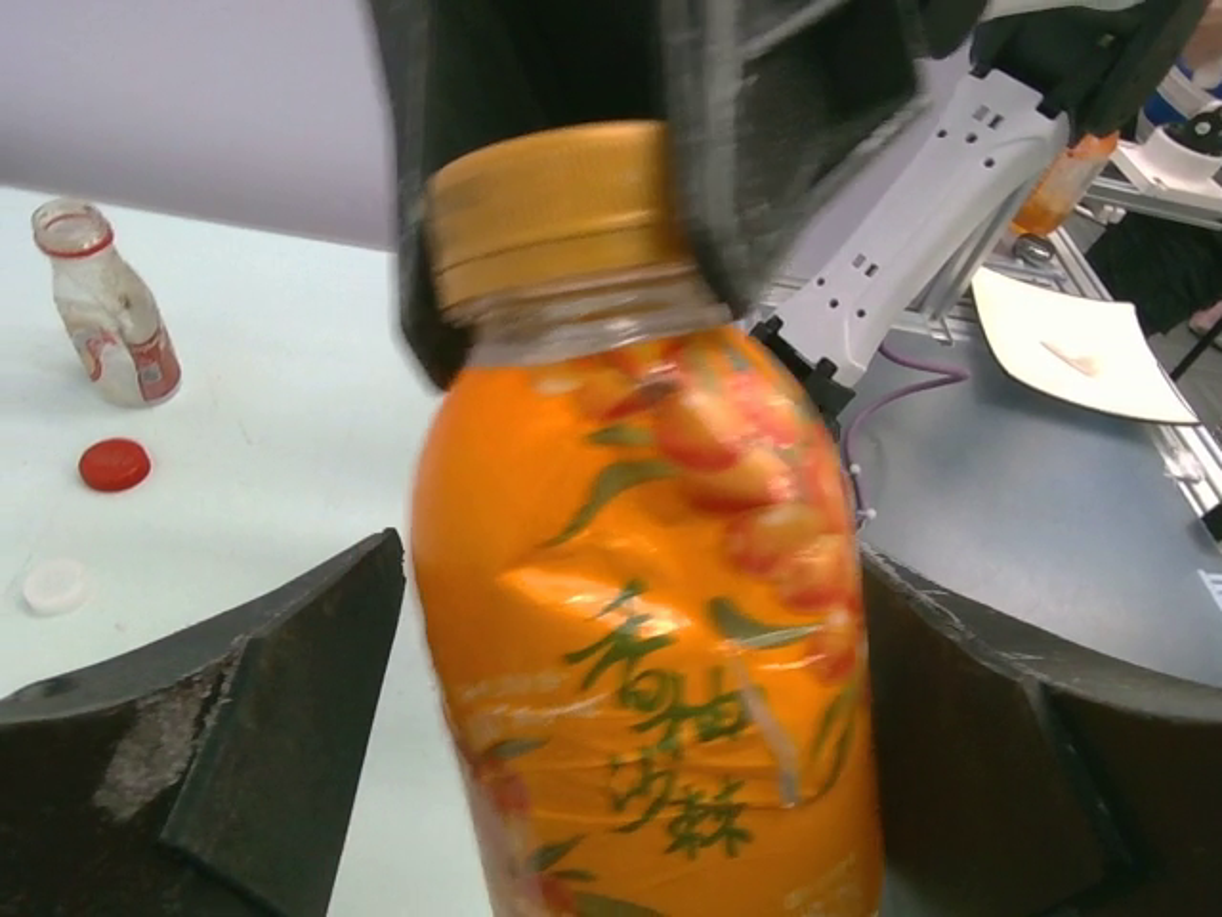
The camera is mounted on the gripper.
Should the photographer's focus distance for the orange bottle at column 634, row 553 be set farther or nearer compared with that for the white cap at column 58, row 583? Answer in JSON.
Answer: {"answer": "nearer"}
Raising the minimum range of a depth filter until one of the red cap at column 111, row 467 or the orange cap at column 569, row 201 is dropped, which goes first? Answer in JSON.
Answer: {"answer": "the orange cap"}
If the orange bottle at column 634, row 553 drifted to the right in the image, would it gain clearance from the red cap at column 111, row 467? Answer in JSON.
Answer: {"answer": "yes"}
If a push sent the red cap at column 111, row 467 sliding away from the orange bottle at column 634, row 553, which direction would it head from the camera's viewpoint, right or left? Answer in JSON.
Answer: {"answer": "left"}
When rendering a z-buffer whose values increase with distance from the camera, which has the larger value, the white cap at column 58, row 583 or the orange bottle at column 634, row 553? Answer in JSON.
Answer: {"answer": "the white cap"}
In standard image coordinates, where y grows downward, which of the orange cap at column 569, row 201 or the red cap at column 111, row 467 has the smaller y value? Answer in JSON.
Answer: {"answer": "the orange cap"}
